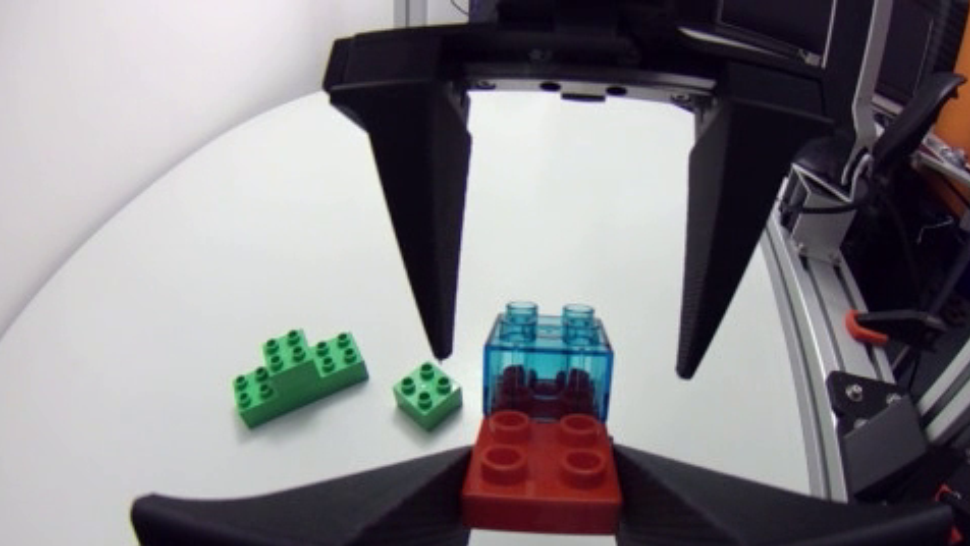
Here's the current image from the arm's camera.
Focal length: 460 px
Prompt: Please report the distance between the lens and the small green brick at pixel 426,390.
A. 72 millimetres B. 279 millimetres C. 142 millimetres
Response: B

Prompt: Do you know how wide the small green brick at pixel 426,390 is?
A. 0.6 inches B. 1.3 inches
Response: B

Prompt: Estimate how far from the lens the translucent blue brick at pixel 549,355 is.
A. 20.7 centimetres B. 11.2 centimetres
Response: B

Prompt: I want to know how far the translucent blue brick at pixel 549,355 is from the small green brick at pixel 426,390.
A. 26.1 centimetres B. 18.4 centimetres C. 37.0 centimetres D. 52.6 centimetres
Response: B

